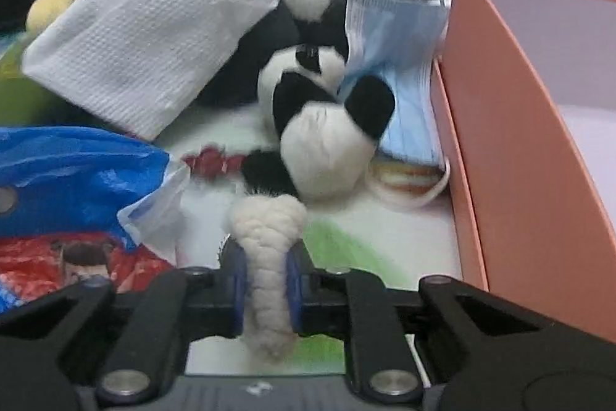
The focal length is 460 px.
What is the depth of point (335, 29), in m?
0.330
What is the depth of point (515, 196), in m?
0.174
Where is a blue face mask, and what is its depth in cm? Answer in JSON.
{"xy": [392, 33], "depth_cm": 33.9}
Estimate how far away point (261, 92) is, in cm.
30.3
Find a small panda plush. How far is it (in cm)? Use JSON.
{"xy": [327, 141], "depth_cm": 25.5}
